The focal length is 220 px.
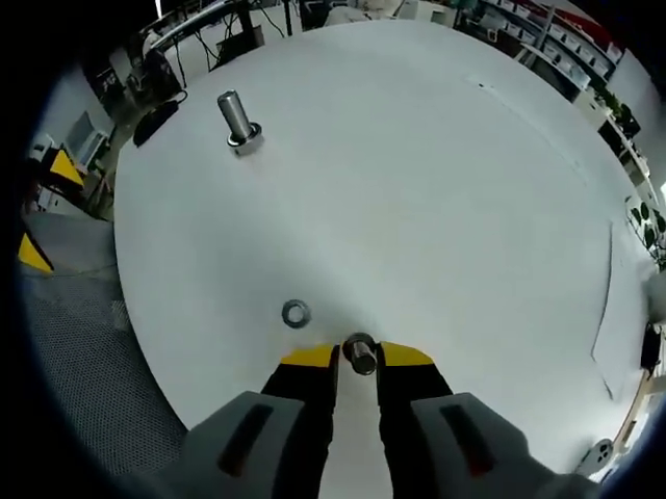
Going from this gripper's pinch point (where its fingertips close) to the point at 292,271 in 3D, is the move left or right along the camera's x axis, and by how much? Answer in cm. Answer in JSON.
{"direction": "left", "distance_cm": 4.9}

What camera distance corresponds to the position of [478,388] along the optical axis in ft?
0.374

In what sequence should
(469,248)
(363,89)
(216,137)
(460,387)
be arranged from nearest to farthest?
(460,387)
(469,248)
(216,137)
(363,89)

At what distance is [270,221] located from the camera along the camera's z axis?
0.161 meters

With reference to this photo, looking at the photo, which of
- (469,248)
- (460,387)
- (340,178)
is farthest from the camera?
(340,178)

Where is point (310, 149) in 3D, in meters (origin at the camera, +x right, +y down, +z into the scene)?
(-0.035, -0.091, 0.186)

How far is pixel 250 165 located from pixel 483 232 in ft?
0.702

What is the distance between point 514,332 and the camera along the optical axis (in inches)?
4.98

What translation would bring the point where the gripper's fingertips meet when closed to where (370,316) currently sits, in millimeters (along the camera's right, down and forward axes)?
(3, -11, 8)

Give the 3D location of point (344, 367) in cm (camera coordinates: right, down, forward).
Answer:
(-0.2, 7.6, 12.5)

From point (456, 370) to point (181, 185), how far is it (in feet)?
0.991

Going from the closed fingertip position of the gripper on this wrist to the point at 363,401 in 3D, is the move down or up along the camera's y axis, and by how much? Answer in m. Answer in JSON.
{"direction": "down", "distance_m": 0.044}

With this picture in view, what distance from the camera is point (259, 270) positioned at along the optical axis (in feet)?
0.484

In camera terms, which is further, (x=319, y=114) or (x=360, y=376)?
(x=319, y=114)

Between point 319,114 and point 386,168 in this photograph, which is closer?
point 386,168

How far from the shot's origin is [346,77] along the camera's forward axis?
240 millimetres

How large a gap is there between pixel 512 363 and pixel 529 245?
104 mm

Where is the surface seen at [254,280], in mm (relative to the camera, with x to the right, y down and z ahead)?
(-67, 23, 145)

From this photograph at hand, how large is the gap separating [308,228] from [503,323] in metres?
0.165

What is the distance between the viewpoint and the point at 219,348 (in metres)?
0.127

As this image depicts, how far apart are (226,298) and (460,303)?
0.168 metres

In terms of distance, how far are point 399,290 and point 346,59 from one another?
0.367 m

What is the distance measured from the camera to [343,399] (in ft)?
0.383

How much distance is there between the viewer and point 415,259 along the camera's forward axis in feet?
0.488

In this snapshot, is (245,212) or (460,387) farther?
(245,212)

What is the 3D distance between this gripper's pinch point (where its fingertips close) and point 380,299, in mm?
26

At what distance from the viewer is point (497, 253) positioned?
0.149 m
